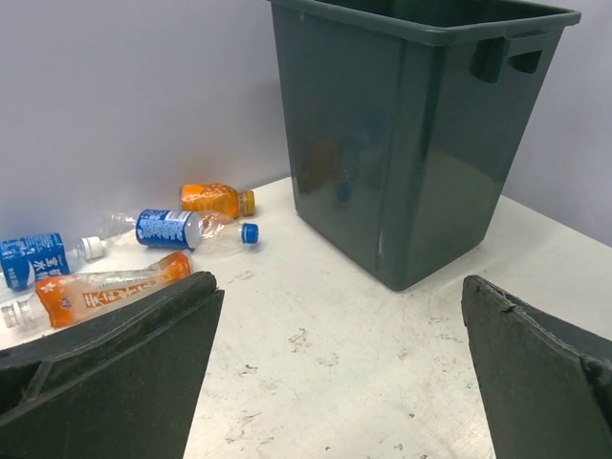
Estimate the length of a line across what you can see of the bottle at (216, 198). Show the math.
Actual size ~ 11.6 cm
Edge pixels: (181, 193), (255, 205)
Apparent size = sqrt((255 - 181)**2 + (205 - 193)**2) = 75 px
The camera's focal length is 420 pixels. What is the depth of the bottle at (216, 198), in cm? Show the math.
Depth = focal length * actual size / apparent size = 420 * 11.6 / 75 = 65.0 cm
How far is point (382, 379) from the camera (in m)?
0.47
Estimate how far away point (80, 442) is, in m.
0.07
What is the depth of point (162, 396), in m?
0.10
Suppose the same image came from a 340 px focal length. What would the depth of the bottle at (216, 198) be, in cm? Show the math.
Depth = focal length * actual size / apparent size = 340 * 11.6 / 75 = 52.6 cm
